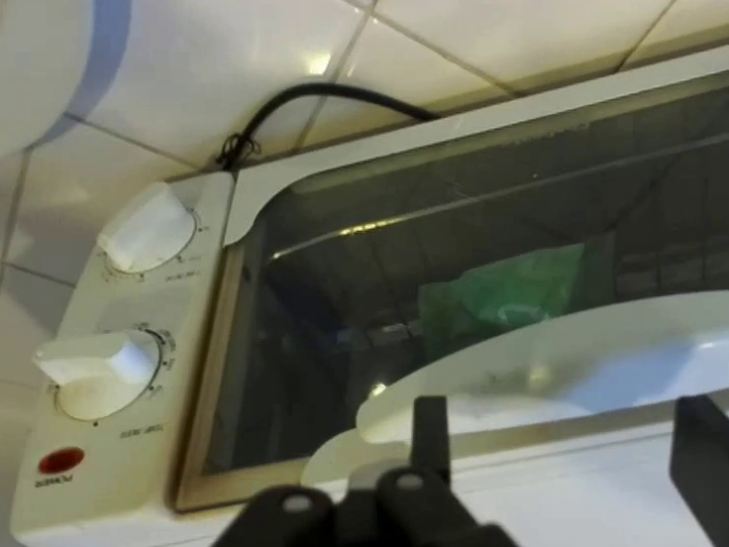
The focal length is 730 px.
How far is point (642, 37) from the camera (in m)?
0.324
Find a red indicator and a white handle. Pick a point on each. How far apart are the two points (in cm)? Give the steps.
Red indicator: pixel (59, 460), depth ~ 24.4 cm
White handle: pixel (636, 349), depth ~ 17.9 cm
Difference in the image plane ~ 17.9 cm
Depth difference = 24.4 - 17.9 = 6.5 cm
Straight-line distance = sqrt(difference in the image plane**2 + depth difference**2) = sqrt(17.9**2 + 6.5**2) = 19.0 cm
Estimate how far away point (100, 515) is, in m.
0.225
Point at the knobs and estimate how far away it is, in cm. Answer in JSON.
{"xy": [99, 372], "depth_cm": 24.9}
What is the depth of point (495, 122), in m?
0.311
